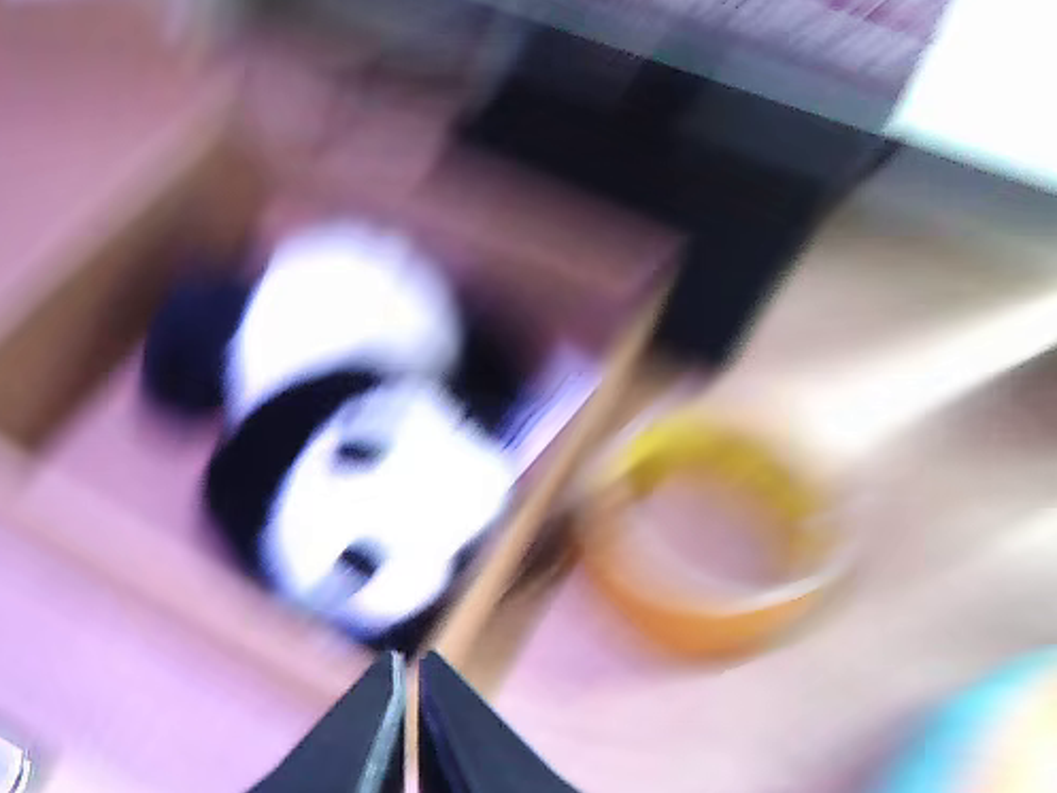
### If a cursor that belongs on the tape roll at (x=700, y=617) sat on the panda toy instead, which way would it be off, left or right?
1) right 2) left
2

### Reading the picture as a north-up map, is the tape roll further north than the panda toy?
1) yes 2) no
2

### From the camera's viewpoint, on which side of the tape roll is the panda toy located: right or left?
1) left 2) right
1

